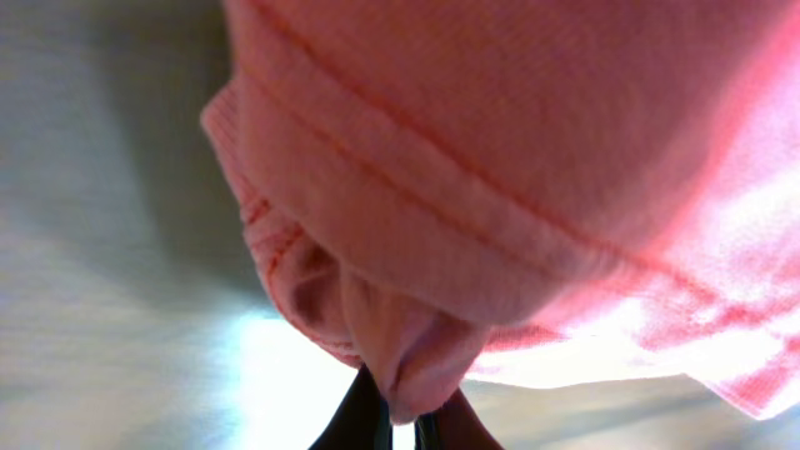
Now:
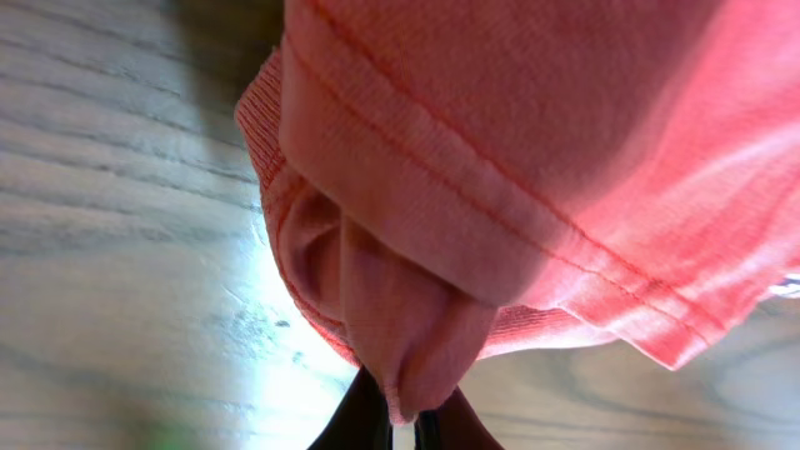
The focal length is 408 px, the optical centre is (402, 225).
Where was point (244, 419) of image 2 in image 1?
out of view
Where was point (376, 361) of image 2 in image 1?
on the gripper
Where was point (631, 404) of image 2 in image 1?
out of view
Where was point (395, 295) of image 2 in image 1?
moved
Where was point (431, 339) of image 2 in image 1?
moved
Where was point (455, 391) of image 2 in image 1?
on the gripper
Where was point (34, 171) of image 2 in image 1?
out of view
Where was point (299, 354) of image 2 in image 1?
out of view
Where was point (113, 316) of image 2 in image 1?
out of view
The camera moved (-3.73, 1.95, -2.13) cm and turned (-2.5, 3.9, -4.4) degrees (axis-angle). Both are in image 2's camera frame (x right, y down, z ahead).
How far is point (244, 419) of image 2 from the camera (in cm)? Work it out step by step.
In image 1: out of view, so can't triangulate
Depth by eye ≈ 14.3 cm
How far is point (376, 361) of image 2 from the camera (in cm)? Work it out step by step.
In image 1: it moves with the camera, so can't triangulate
Depth by eye ≈ 7.9 cm
